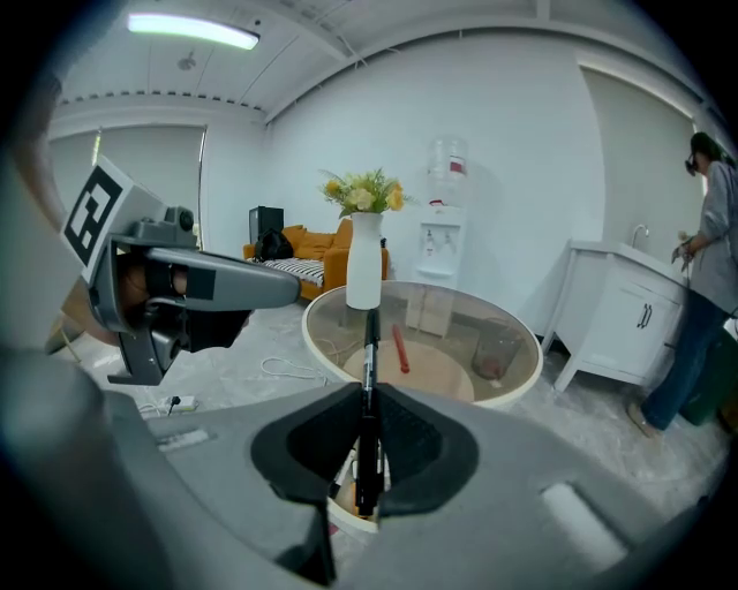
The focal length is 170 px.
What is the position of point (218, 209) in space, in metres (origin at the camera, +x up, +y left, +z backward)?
(1.308, 2.358, -1.993)

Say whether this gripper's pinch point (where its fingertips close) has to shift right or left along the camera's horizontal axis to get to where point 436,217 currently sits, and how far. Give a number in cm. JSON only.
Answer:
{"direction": "right", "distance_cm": 39.8}

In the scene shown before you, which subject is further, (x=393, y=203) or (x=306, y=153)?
(x=306, y=153)

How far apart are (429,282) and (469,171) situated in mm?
864

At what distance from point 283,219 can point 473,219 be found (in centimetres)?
250.1

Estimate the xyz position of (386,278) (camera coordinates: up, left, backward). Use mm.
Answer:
(151, -142, -1645)

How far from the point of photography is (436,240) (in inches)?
40.05

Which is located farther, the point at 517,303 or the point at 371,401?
the point at 517,303

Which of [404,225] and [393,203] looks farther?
[404,225]

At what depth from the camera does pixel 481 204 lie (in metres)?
1.043

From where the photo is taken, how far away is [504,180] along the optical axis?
2.972 feet

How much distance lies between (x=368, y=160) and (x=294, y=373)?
72.17 inches

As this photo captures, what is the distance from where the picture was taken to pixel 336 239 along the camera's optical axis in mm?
1674

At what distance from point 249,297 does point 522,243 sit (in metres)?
1.447

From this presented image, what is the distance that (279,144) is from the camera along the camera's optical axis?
2075 millimetres

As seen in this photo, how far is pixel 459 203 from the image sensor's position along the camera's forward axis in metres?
0.972

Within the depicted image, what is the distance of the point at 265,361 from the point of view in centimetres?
81.4

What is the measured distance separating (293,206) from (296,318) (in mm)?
1758

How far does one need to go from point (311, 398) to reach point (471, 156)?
1.592 m

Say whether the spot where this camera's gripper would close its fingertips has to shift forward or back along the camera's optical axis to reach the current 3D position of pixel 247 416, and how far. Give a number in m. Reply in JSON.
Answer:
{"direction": "back", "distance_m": 0.056}

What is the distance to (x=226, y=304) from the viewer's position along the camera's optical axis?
0.287 feet

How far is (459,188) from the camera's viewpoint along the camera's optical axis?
925mm

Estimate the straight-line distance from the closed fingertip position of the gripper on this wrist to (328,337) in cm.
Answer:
24.6

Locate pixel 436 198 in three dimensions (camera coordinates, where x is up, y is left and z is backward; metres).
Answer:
(0.616, -0.415, -1.002)

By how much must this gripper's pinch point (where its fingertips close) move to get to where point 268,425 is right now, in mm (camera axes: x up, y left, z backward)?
(6, 30, 59)

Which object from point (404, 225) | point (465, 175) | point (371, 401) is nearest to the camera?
point (371, 401)

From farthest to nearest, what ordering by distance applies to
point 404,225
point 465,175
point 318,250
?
point 318,250, point 404,225, point 465,175
